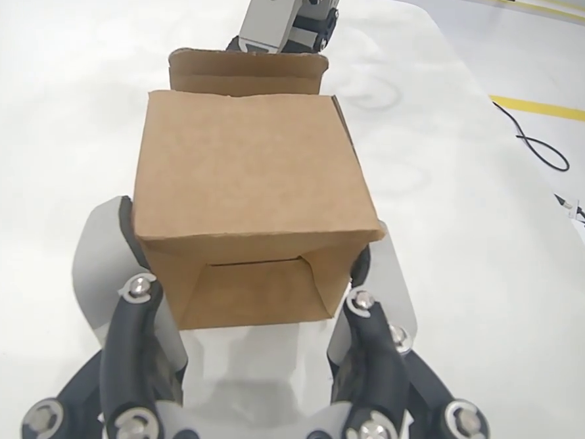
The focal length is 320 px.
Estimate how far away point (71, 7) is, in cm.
35.4
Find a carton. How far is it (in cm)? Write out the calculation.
Pixel: (250, 174)
Endpoints: (131, 212), (371, 199)
Size in the image = sqrt((371 - 131)**2 + (212 - 199)**2) = 240 px
Real size ~ 7.7 cm
Depth = focal length * real size / size in the image = 320 * 7.7 / 240 = 10.3 cm
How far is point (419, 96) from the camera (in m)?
0.31
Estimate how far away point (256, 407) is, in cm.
13.6
